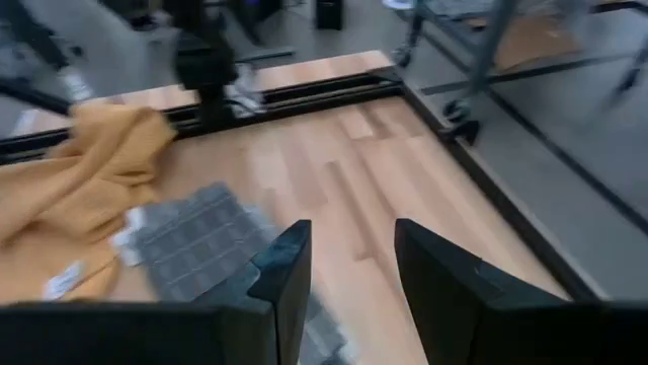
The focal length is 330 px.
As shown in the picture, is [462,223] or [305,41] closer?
[462,223]

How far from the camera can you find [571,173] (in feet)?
5.12

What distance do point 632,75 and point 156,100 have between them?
2635mm

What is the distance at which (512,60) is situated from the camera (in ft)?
4.93

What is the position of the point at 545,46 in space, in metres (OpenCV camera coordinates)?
(1.083, -0.650, 1.577)

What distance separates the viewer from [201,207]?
0.45 meters

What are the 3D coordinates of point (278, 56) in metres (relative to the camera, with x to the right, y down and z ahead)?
(-0.295, -0.846, 2.240)

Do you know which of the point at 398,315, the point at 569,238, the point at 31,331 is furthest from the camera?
the point at 569,238

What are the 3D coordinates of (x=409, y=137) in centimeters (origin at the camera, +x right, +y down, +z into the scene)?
(15.8, -7.7, 59.3)

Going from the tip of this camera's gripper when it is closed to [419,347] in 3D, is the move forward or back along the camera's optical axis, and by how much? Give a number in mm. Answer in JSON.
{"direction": "forward", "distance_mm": 253}

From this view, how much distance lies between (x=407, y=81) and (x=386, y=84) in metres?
0.05

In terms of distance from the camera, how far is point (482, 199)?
1.638 ft

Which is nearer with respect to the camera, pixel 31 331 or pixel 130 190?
pixel 31 331

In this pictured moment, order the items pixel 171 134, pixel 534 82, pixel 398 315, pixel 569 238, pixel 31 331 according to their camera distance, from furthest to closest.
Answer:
1. pixel 534 82
2. pixel 569 238
3. pixel 171 134
4. pixel 398 315
5. pixel 31 331

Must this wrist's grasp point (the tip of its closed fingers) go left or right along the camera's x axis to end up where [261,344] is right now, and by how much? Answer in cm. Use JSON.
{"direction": "left", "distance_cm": 1.9}

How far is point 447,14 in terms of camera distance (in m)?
1.67

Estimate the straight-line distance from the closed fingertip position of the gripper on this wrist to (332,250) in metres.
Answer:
0.34

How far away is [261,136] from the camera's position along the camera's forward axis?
0.59m

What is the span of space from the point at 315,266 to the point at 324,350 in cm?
11.5

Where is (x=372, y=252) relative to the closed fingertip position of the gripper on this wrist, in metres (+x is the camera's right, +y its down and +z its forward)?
(0.056, 0.079, 0.330)

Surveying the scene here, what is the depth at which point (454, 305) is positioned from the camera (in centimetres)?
6.9

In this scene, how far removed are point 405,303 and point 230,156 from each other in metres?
0.36

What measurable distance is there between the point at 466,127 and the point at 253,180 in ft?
1.23

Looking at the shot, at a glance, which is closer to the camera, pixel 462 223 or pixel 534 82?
pixel 462 223

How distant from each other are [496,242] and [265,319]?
0.47 metres

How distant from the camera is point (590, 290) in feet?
1.28

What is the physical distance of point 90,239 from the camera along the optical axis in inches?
16.93
